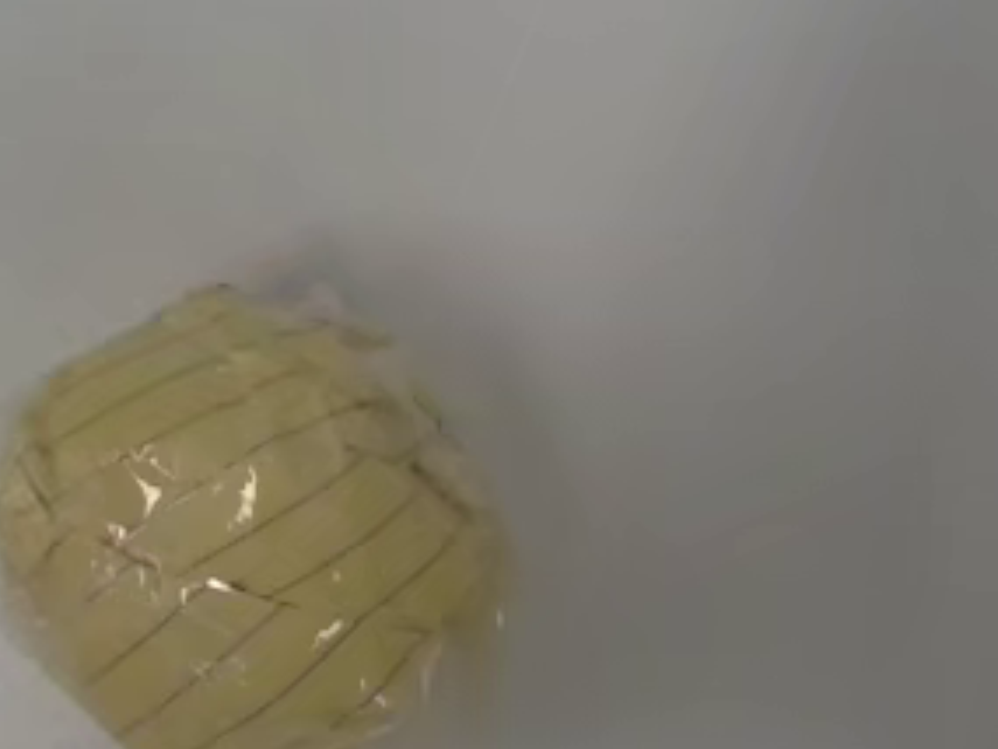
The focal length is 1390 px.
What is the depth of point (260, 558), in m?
0.165
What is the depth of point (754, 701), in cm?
22.3
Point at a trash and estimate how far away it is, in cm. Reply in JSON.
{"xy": [246, 533], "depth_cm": 16.5}
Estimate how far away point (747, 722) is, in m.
0.223
